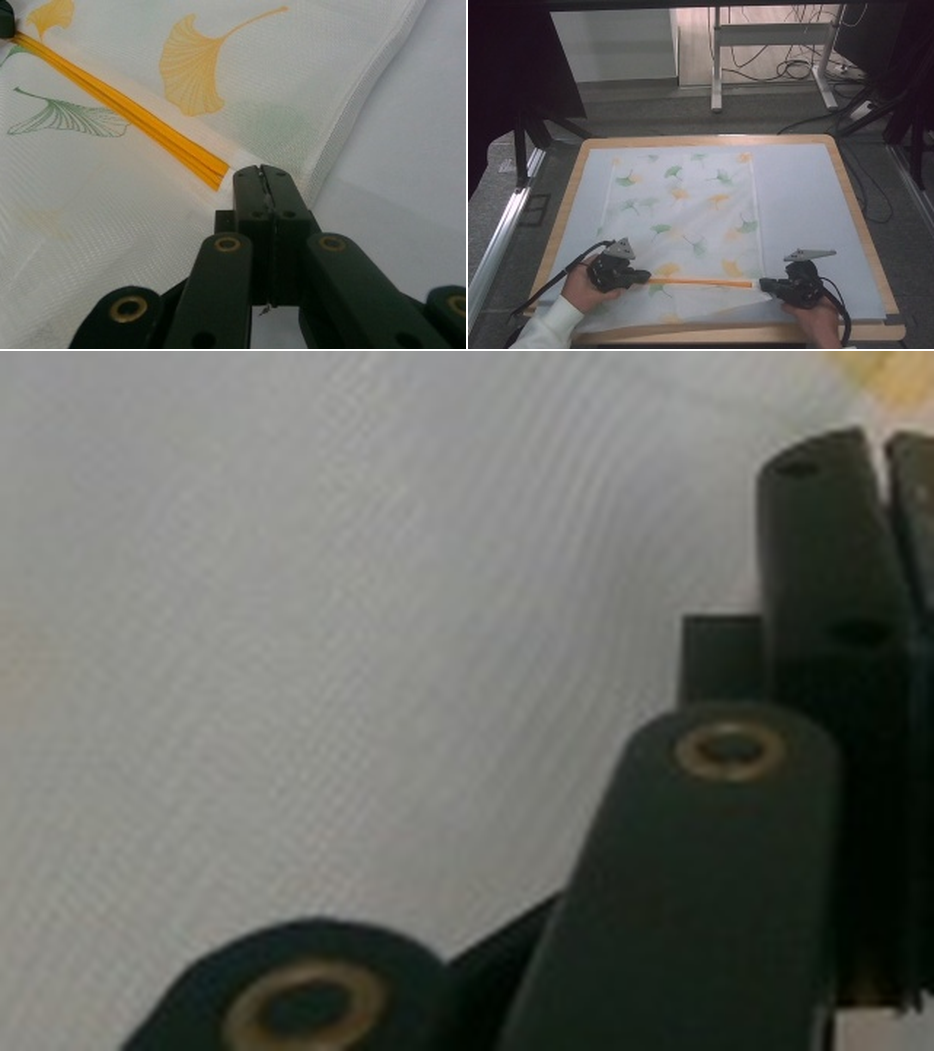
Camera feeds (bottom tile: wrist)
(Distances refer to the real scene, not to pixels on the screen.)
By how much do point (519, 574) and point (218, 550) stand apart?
0.080ft

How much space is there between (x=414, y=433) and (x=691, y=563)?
0.086 feet

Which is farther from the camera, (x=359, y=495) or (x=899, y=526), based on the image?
(x=359, y=495)

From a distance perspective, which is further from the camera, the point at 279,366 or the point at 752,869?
the point at 279,366

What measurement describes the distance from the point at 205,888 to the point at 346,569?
0.089 feet

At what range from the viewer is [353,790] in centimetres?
11.1

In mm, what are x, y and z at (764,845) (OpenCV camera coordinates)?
(15, 7, 65)

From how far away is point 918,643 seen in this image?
0.077 m

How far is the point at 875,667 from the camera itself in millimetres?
77

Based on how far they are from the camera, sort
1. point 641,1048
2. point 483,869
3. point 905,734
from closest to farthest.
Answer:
1. point 641,1048
2. point 905,734
3. point 483,869

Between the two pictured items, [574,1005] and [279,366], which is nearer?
[574,1005]

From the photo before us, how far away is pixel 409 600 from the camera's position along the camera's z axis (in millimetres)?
114

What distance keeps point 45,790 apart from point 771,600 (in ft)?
0.195

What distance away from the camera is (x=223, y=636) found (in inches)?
4.51

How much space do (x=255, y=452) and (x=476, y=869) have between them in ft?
0.130

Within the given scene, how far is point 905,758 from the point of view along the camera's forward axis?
3.07 inches

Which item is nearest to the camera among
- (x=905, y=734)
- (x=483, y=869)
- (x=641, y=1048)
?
(x=641, y=1048)

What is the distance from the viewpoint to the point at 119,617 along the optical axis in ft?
0.379

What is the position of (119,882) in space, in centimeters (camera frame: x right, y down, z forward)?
(-2.5, 1.3, 11.1)

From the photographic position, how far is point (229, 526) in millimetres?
116

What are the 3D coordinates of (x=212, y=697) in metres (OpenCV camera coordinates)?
(-0.019, -0.001, 0.114)

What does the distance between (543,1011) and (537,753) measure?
0.054 meters

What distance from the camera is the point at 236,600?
0.115 m
